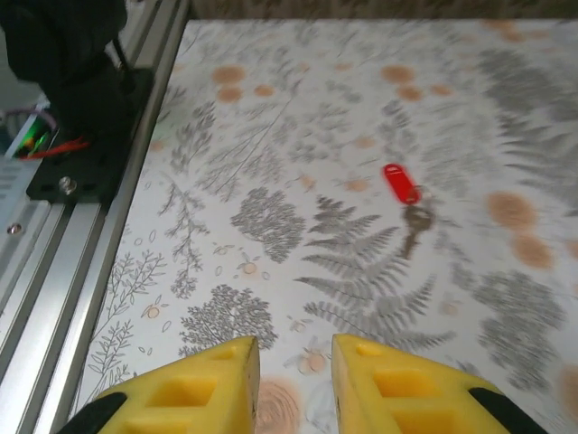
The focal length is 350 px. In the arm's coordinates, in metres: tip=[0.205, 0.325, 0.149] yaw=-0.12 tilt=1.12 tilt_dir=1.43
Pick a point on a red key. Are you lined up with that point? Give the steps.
Red key: pixel (400, 183)
Where the gripper would land if lowered straight down: (285, 429)
Offset right in the picture ~ 0.101 m
Offset up in the picture ~ 0.187 m
Picture right, in the arm's axes = (cos(yaw), sin(yaw)) = (cos(-0.12), sin(-0.12)) = (0.993, -0.120)
Picture up, in the arm's axes = (-sin(yaw), cos(yaw)) = (0.120, 0.993)
Move = offset right * picture right + offset up * picture up = 0.101 * (0.993, -0.120) + 0.187 * (0.120, 0.993) = (0.123, 0.174) m
Goal = tip + move = (0.205, 0.325) + (0.123, 0.174) = (0.328, 0.499) m
Length of the move = sqrt(0.123**2 + 0.174**2) = 0.213 m
Lined up (within 0.02 m)? 0.213 >= 0.02, so no
